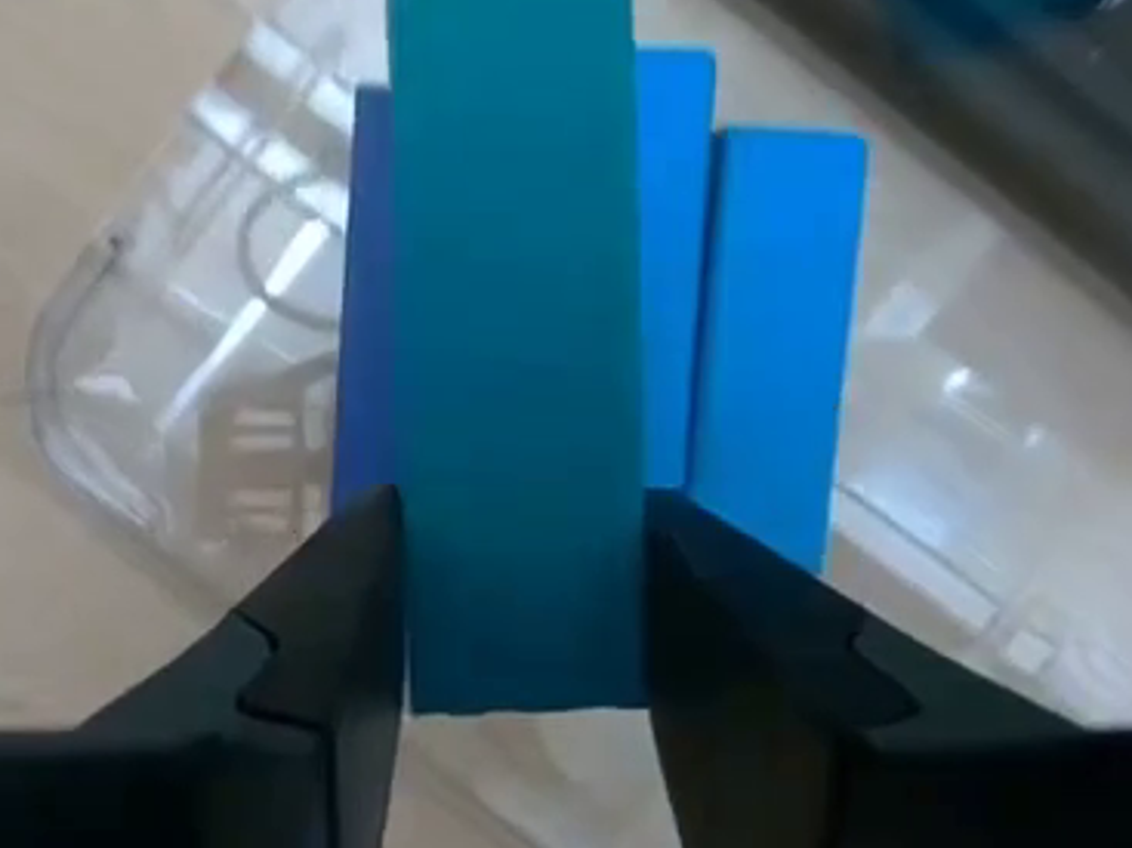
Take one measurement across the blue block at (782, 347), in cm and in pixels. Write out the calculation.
Actual size: about 2.3 cm
Edge pixels: (702, 340), (844, 354)
Size in pixels = sqrt((844 - 702)^2 + (354 - 340)^2) = 143 px
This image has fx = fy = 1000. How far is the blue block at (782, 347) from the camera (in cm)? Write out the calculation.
Distance from the camera = focal length * actual size / size in pixels = 1000 * 2.3 / 143 = 16.1 cm
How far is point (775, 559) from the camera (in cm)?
8.5
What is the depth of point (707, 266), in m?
0.167
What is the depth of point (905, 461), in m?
0.185
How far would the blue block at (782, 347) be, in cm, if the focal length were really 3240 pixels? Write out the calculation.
Distance from the camera = focal length * actual size / size in pixels = 3240 * 2.3 / 143 = 52.1 cm
